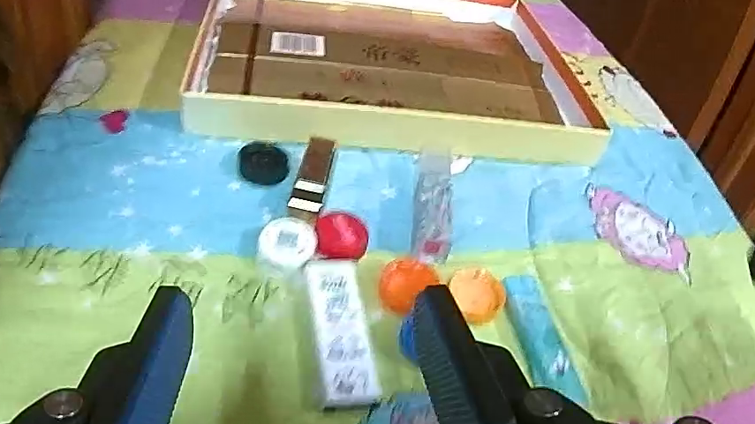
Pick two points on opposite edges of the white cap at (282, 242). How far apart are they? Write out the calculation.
True size ≈ 2.9 cm
Endpoints: (258, 237), (314, 249)
Size in pixels = sqrt((314 - 258)^2 + (249 - 237)^2) = 57 px
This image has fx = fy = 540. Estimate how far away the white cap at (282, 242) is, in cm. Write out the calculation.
Distance = focal length * true size / size in pixels = 540 * 2.9 / 57 = 27.5 cm
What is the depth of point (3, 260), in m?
0.25
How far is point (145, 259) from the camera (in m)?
0.27
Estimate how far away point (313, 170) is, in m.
0.31
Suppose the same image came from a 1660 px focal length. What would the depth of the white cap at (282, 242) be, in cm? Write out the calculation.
Distance = focal length * true size / size in pixels = 1660 * 2.9 / 57 = 84.5 cm
